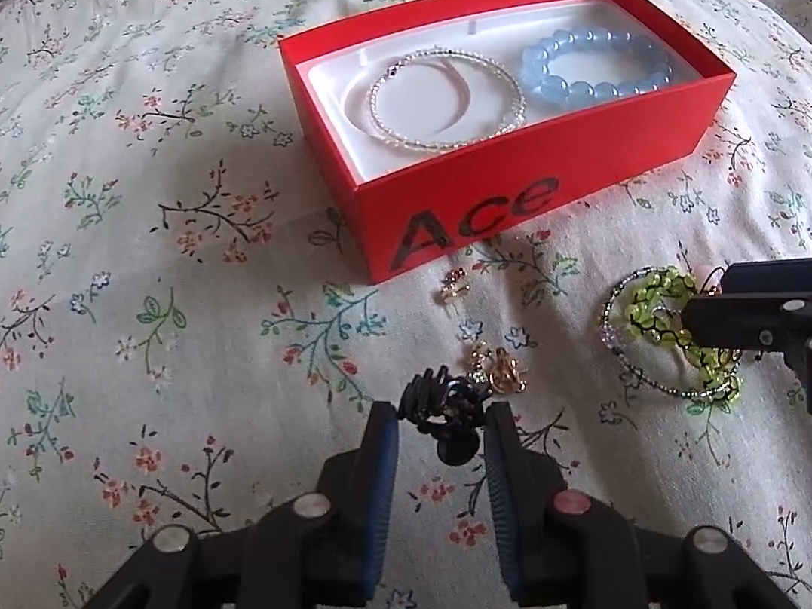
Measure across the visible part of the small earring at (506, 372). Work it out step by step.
Real size ≈ 1.7 cm
Edge pixels: (503, 348), (509, 393)
Size in pixels = sqrt((509 - 503)^2 + (393 - 348)^2) = 45 px
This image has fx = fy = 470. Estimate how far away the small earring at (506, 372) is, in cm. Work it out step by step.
Depth = focal length * real size / size in pixels = 470 * 1.7 / 45 = 17.8 cm
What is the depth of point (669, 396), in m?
0.150
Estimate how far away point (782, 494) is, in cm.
13.0
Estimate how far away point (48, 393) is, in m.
0.139
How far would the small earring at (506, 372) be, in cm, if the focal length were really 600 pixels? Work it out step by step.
Depth = focal length * real size / size in pixels = 600 * 1.7 / 45 = 22.7 cm
